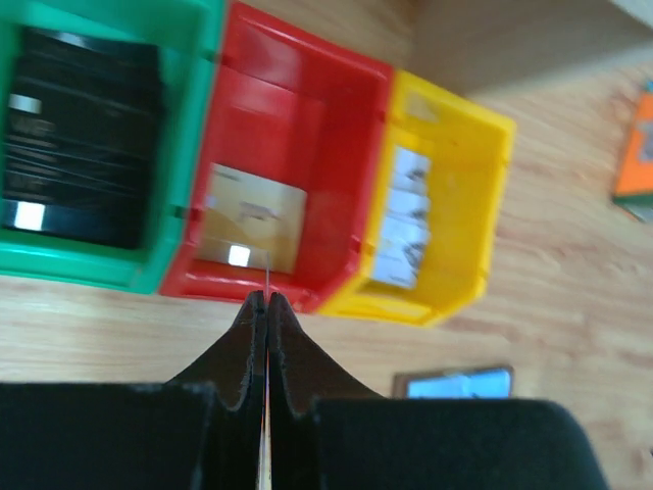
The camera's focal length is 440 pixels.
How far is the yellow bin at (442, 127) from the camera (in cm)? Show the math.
True size ≈ 17.8 cm
Edges: (394, 321), (468, 101)
Apparent size = √((468 - 394)² + (321 - 101)²) = 232 px
Depth = focal length · true size / apparent size = 440 · 17.8 / 232 = 33.8 cm
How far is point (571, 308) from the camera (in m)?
0.514
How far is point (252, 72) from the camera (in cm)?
32.0
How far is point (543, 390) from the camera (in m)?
0.506
